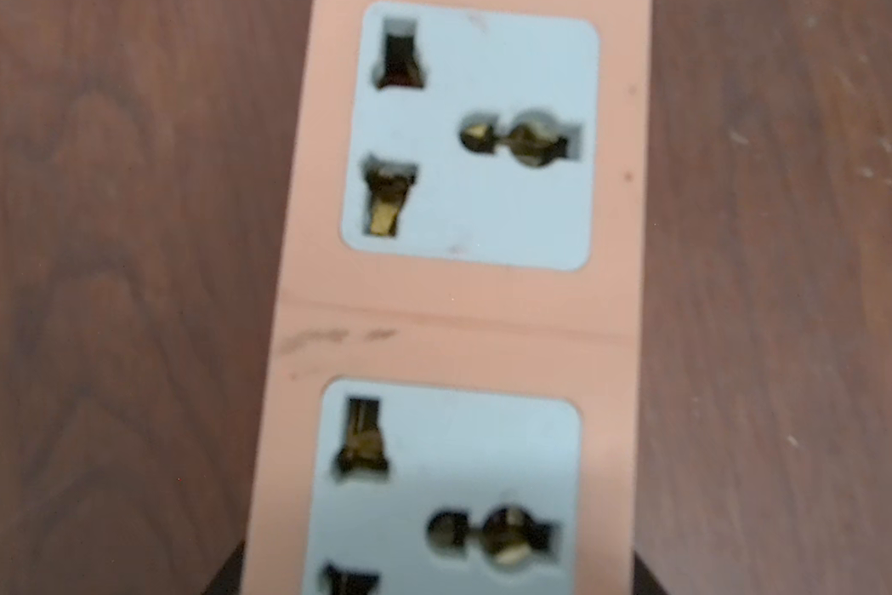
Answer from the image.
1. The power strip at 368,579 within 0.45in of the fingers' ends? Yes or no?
no
